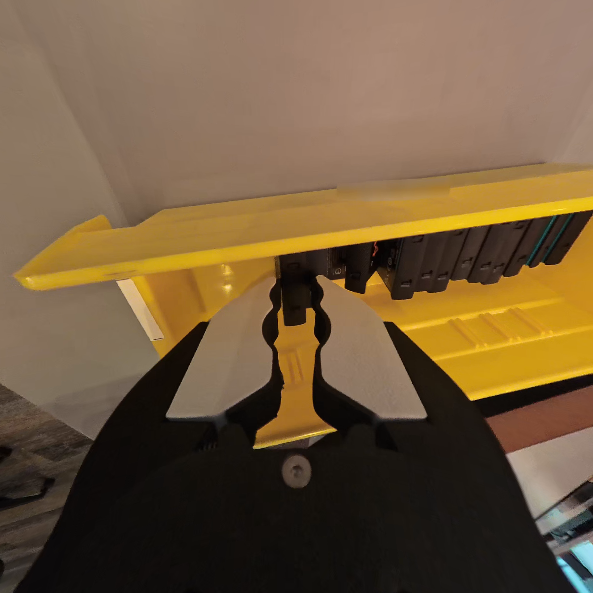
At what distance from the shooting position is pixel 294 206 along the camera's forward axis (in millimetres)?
125

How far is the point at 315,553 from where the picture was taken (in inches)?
1.56

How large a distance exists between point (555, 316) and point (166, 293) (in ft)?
0.833

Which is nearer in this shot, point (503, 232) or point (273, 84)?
point (273, 84)

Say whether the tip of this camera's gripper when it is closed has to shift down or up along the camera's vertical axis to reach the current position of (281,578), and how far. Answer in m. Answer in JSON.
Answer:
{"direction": "down", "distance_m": 0.051}

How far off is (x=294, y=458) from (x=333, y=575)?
0.057 ft

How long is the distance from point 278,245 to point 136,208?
12.6cm

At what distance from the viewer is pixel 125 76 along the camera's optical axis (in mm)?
116

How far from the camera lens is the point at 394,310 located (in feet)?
0.595

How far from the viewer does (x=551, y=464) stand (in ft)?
0.910

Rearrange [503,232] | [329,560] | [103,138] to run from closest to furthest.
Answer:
1. [329,560]
2. [103,138]
3. [503,232]

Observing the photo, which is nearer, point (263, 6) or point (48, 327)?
point (263, 6)

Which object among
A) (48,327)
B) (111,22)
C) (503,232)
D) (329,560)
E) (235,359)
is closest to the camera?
(329,560)

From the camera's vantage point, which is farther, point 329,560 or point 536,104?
point 536,104

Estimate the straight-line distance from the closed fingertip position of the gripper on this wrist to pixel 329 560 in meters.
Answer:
0.116

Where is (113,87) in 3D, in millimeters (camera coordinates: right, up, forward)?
(-86, 98, 117)

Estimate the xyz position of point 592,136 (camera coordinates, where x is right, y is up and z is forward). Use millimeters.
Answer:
(205, 111, 172)

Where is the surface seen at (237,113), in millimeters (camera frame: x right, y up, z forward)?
(-31, 96, 131)

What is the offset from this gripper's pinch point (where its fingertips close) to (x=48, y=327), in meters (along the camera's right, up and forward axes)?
(-0.179, -0.031, 0.036)

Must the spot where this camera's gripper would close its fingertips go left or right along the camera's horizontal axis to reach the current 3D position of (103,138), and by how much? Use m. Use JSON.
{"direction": "left", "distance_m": 0.099}

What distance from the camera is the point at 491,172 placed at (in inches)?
6.58

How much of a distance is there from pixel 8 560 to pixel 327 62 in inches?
145.81

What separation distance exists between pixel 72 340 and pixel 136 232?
0.157 meters

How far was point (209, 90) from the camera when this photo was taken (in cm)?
12.4

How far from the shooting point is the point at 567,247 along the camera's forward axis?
166 millimetres

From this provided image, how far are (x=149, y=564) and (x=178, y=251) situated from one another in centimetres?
6.1

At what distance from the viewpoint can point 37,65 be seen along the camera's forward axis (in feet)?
0.357
